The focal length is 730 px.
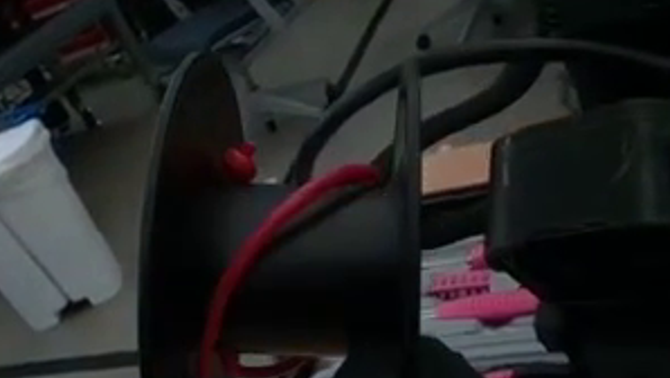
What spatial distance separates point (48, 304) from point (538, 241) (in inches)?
102.85

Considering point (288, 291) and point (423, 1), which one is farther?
point (423, 1)

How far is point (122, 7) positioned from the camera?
3.821 m

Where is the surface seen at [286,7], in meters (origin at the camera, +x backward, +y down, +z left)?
(-2.998, -0.722, 0.194)

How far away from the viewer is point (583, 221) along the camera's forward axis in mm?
155

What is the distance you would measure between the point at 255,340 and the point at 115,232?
298.9 cm

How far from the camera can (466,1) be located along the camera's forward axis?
3706 millimetres

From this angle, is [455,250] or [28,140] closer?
[455,250]

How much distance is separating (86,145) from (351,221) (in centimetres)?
421.4

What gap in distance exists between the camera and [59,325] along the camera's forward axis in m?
2.546

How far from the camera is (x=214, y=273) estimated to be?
0.388 ft

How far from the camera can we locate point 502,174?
173 mm

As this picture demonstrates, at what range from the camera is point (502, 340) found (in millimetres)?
467

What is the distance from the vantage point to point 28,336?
257.7 centimetres

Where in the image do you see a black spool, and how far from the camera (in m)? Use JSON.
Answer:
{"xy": [277, 295], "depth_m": 0.116}

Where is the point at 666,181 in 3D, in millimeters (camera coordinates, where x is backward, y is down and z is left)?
(-151, -2, -69)

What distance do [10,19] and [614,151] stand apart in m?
4.093

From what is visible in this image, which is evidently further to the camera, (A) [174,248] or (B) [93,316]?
(B) [93,316]
